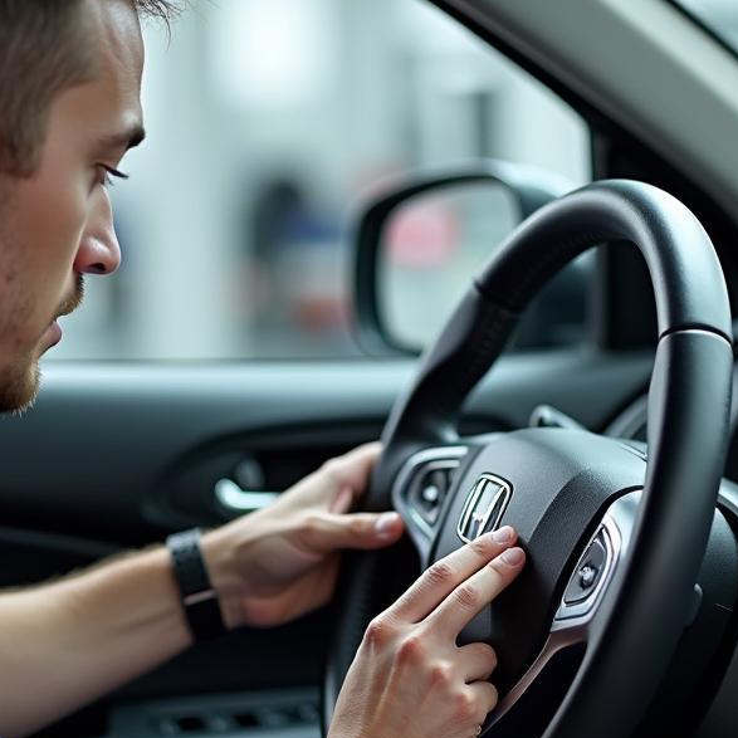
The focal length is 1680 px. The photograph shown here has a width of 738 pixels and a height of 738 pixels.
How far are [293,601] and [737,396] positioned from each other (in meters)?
0.45

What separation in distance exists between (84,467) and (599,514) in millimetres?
929

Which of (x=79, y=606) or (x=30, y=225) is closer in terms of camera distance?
(x=30, y=225)

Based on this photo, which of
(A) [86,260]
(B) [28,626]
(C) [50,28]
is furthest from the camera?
(B) [28,626]

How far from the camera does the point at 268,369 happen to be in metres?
2.01

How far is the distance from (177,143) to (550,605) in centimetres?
444

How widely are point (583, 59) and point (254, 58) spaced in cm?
412

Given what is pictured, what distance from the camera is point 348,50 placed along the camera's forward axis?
19.0 ft

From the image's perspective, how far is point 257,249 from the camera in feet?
19.2

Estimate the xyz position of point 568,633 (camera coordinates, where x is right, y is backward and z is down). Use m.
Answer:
(0.12, -1.03, 0.16)

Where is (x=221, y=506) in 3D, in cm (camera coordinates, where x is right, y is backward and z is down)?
(-17, -192, 16)

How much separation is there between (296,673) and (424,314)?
4164 mm

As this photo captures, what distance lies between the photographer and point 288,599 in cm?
152

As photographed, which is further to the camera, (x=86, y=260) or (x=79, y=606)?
(x=79, y=606)

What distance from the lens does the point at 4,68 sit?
0.93 meters

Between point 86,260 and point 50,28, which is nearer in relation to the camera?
point 50,28

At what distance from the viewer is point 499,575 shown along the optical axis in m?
1.11

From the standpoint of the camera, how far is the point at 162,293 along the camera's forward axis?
554 centimetres

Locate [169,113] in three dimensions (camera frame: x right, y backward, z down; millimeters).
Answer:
(-624, -5252, -795)

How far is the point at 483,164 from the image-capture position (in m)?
2.11

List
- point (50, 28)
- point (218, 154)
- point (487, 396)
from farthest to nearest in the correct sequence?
point (218, 154) > point (487, 396) > point (50, 28)

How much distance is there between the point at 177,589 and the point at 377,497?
205 millimetres

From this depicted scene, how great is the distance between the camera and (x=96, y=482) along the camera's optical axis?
1905 mm
